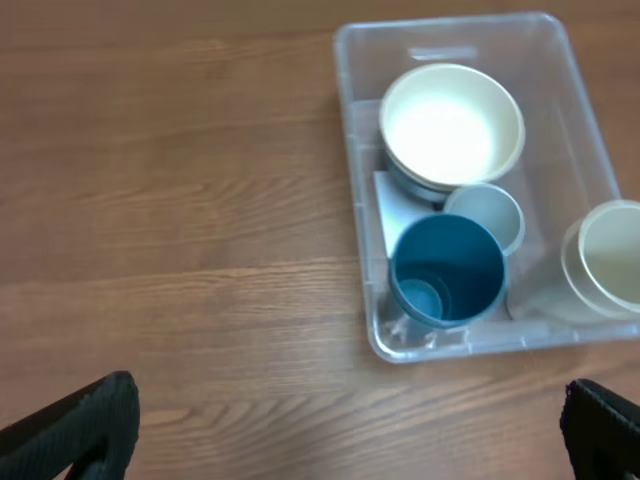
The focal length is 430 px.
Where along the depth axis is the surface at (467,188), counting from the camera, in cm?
42.0 centimeters

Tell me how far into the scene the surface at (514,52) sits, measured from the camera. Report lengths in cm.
54.4 centimeters

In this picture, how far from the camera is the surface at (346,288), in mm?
540 millimeters

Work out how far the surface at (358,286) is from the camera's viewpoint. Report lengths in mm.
541 millimeters

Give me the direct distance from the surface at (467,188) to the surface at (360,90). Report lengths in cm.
25.6 centimeters

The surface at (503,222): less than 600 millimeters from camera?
Yes

